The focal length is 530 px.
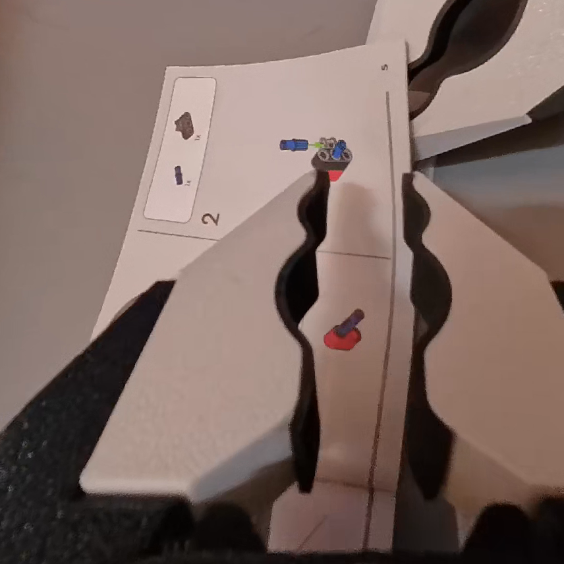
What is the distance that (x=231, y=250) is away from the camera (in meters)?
0.107

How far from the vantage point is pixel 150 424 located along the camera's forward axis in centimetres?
7.6

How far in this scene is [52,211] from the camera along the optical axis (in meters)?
0.206

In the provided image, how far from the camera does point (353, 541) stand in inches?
6.36

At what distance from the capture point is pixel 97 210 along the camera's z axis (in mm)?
202

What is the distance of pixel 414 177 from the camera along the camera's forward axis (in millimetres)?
133

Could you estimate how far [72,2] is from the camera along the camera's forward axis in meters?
0.224
